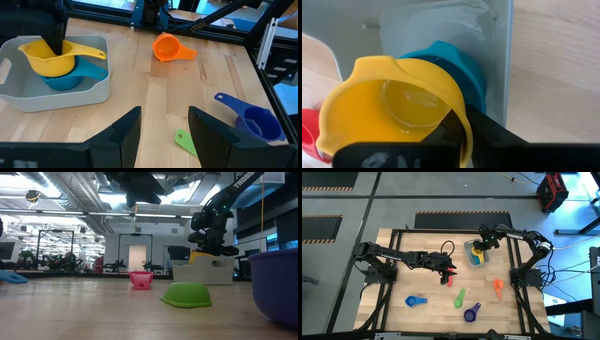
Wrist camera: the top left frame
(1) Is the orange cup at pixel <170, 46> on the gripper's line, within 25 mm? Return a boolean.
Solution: false
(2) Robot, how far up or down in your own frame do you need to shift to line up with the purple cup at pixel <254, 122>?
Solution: down: 139 mm
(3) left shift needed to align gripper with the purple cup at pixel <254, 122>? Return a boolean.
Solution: false
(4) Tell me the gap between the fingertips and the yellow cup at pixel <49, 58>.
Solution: 251 mm
